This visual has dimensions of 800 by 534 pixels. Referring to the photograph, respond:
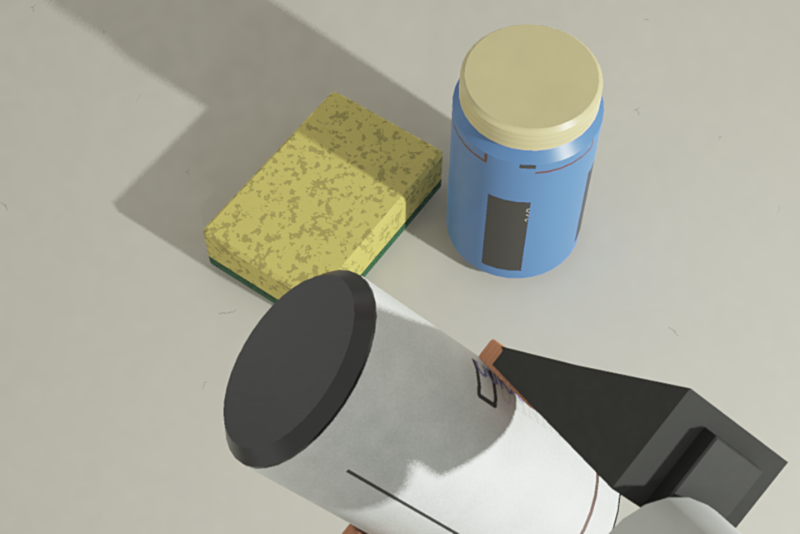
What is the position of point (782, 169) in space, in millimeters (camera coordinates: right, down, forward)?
(205, -52, 722)

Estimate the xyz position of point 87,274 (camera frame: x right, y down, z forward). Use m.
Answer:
(-0.159, 0.004, 0.687)

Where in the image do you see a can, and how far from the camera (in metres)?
(398, 423), 0.386 metres

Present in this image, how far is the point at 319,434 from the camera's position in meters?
0.377

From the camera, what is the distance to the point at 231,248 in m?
0.661

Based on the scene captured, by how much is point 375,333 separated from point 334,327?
0.014 metres

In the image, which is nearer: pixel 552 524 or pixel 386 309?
pixel 386 309

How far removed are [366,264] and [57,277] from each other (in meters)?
0.157

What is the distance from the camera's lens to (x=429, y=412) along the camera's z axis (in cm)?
39.2

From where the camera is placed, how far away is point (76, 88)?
751 mm

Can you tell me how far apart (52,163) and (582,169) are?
28.9 cm

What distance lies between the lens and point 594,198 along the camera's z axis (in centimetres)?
71.2

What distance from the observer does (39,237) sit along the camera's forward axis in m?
0.699

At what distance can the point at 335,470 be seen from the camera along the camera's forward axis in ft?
1.268

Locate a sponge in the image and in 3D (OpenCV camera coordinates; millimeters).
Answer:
(324, 200), at (-38, -33, 675)

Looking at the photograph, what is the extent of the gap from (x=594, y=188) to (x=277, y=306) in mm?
330

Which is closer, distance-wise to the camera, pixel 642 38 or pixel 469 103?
pixel 469 103

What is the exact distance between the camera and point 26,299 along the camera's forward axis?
2.229 feet

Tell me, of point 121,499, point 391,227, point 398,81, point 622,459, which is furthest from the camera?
point 398,81
